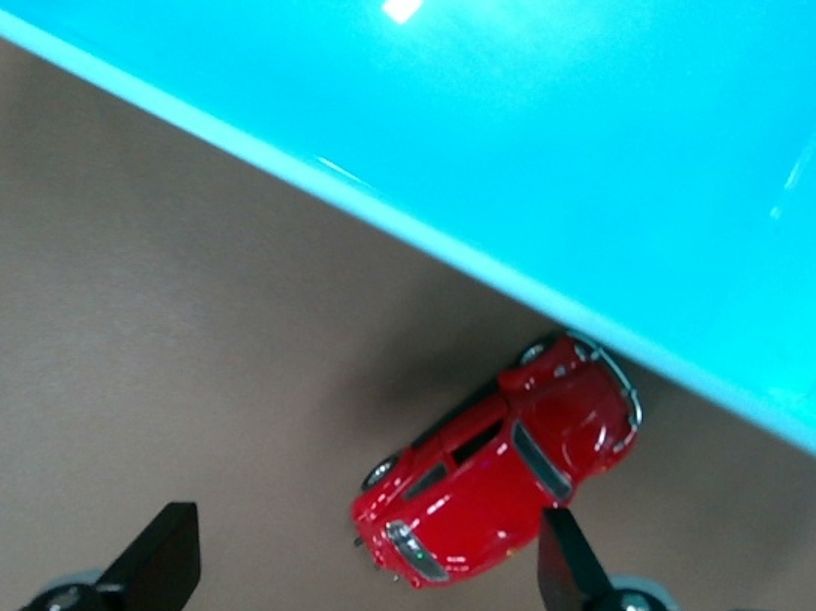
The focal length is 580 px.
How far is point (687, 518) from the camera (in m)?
0.23
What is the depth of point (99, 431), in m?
0.22
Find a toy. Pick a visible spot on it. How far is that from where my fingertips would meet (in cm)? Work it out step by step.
Where the fingertips would meet: pixel (374, 520), depth ≈ 16.4 cm
Toy: pixel (447, 508), depth ≈ 19.2 cm
Ahead = object depth - fingertip depth = 19.2 - 16.4 = 2.8 cm
Right of the fingertips ≈ 2.2 cm
Down from the fingertips ≈ 0.6 cm
Total distance = √(ahead² + right² + down²) = √(2.8² + 2.2² + 0.6²) = 3.6 cm
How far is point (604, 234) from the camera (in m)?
0.21
